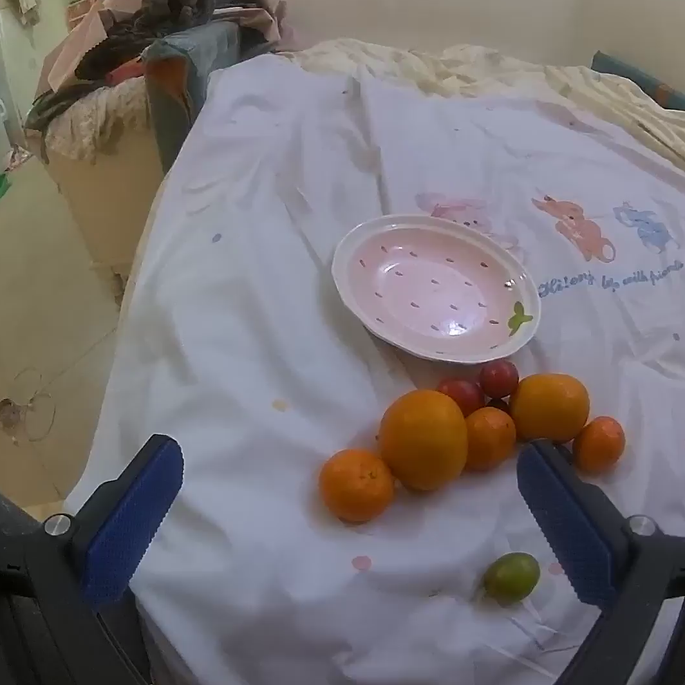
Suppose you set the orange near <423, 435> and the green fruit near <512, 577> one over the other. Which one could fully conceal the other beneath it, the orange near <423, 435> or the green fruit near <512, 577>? the orange
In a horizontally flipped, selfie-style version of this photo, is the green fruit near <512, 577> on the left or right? left
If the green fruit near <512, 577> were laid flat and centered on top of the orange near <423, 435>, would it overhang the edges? no
